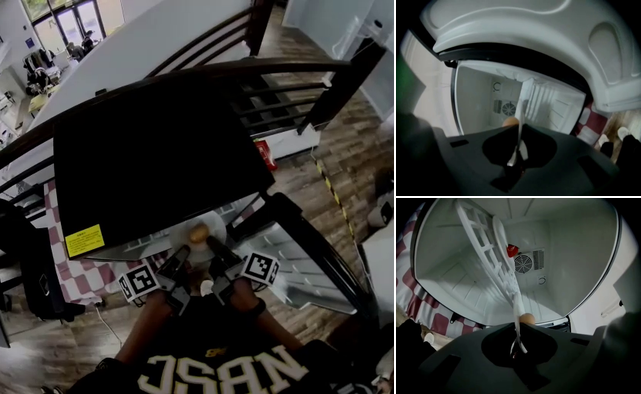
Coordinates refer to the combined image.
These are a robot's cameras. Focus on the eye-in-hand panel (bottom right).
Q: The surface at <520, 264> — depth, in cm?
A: The surface at <520, 264> sits about 22.7 cm away.
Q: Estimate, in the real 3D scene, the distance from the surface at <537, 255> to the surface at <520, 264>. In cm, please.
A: Close to 8.2 cm.
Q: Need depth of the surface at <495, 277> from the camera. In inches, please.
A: Approximately 2.8 in.
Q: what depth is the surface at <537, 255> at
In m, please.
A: About 0.207 m from the camera.
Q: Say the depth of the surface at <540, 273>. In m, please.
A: It's about 0.275 m away.
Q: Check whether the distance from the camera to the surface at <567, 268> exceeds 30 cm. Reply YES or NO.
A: NO
